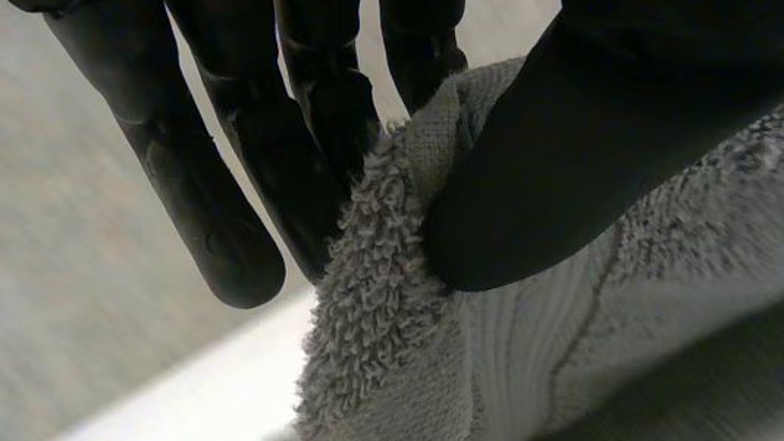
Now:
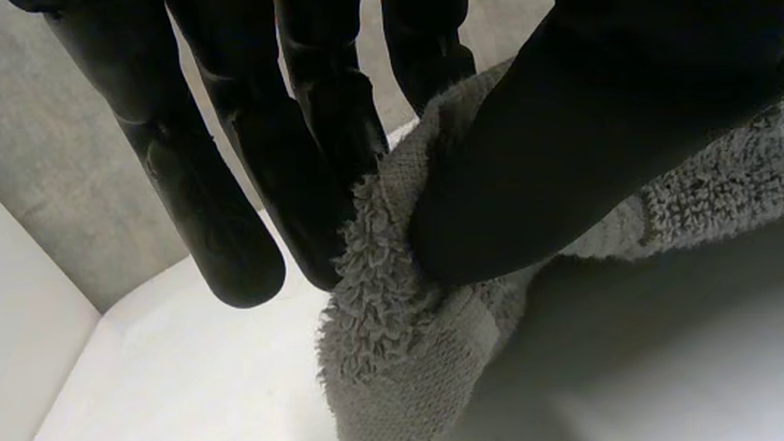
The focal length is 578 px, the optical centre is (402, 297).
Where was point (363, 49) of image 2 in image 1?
hidden
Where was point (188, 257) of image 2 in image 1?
[88, 424]
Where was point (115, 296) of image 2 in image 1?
out of view
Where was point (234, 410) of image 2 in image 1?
out of view
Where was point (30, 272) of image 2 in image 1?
out of view
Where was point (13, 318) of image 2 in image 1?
out of view
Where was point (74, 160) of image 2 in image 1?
out of view
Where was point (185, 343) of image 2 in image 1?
out of view
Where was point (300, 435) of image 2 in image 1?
out of view
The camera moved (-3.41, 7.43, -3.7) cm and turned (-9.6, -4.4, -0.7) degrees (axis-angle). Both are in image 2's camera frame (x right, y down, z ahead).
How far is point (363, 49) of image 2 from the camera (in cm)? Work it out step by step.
Same point in image 1: hidden, so can't triangulate
Estimated depth ≈ 67.7 cm
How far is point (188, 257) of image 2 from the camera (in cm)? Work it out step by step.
Same point in image 1: (88, 424)
Lens distortion: small
Corrected for the turn = (88, 424) rotated by (9.6, 4.4, 0.7) degrees = (148, 319)
Parallax in y = 319 - 257 = 62 px
Pixels from centre = 319 - 297 = 22 px
Depth = (focal length · move down - pixels from centre · move ahead) / parallax = (578 · 7.43 - 22 · (-3.7)) / 62 = (4294.54 - (-81.4)) / 62 = 4375.94 / 62 = 70.6 cm
